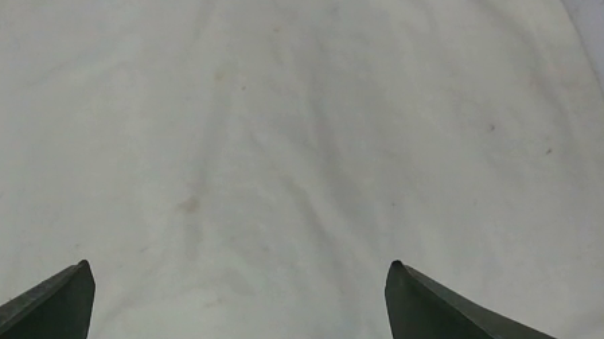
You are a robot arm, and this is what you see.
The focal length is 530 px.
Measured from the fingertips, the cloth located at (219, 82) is 24 centimetres away.
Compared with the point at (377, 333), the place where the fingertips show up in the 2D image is higher.
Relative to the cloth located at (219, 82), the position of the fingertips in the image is lower.
